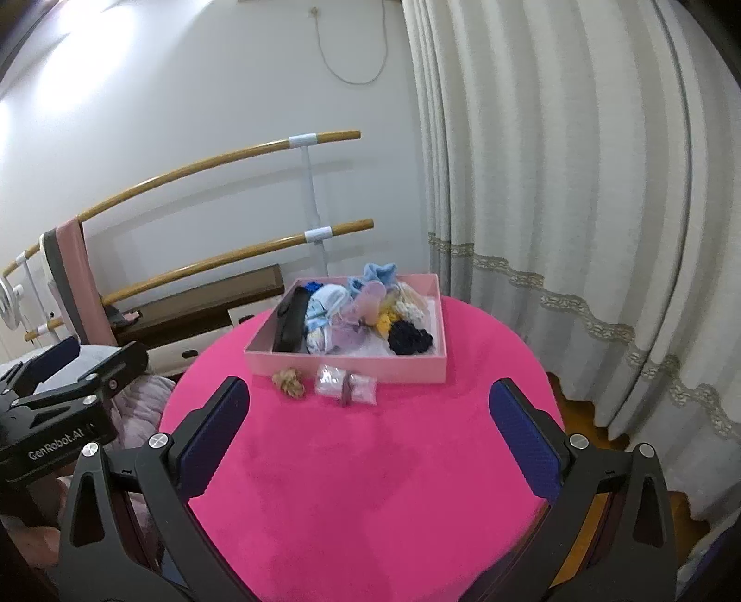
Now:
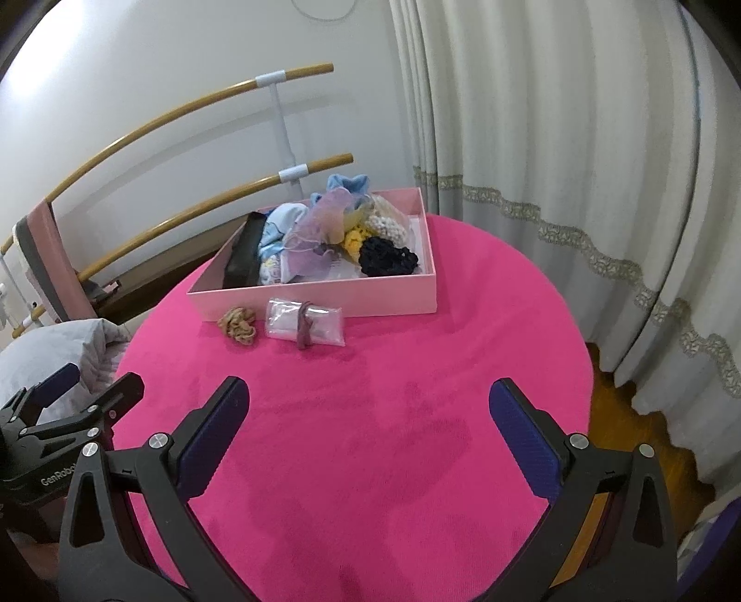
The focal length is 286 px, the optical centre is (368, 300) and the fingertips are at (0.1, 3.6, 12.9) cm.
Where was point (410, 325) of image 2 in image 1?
[425, 392]
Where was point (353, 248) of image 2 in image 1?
[383, 328]
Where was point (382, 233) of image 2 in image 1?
[406, 316]
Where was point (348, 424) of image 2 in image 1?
[377, 461]
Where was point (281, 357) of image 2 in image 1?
[326, 410]
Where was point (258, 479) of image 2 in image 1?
[296, 502]
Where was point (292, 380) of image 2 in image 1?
[333, 428]
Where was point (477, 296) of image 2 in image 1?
[477, 372]
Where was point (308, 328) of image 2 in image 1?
[350, 391]
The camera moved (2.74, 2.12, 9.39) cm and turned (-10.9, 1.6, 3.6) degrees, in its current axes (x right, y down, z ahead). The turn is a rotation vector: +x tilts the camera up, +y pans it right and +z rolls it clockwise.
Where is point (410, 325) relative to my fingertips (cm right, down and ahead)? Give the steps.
Match in image 1: (425, 392)
Lens distortion: small
Without the rotation = (425, 392) rotated by (10.9, -1.6, -3.6) degrees = (418, 331)
Shift in x = 418 - 410 = 8 px, too small to triangulate
Depth ≈ 27.0 cm
Right of the camera = (x - centre x) * depth / focal length = (410 - 368) * 27.0 / 286 = 4.0 cm
Down from the camera = (y - centre y) * depth / focal length = (325 - 300) * 27.0 / 286 = 2.4 cm
Offset = (right, down, depth) - fingertips = (4.0, 2.4, 27.0) - (0.1, 3.6, 12.9) = (3.9, -1.2, 14.1) cm
Would the fingertips close on that exact spot? no
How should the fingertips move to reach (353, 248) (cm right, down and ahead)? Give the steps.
Match in image 1: (383, 328)
Lens distortion: small
Without the rotation = (383, 328) rotated by (10.9, -1.6, -3.6) degrees = (375, 273)
Shift in y = 273 - 248 = 25 px
Pixels from centre = 273 - 300 = -27 px
Depth = (focal length * move down - pixels from centre * move ahead) / shift = (286 * 2.12 - (-27) * 9.39) / 25 = (606.32 - (-253.53)) / 25 = 859.85 / 25 = 34.4 cm
Right of the camera = (x - centre x) * depth / focal length = (353 - 368) * 34.4 / 286 = -1.8 cm
Down from the camera = (y - centre y) * depth / focal length = (248 - 300) * 34.4 / 286 = -6.3 cm
Offset = (right, down, depth) - fingertips = (-1.8, -6.3, 34.4) - (0.1, 3.6, 12.9) = (-1.9, -9.9, 21.5) cm
Would the fingertips close on that exact spot? no
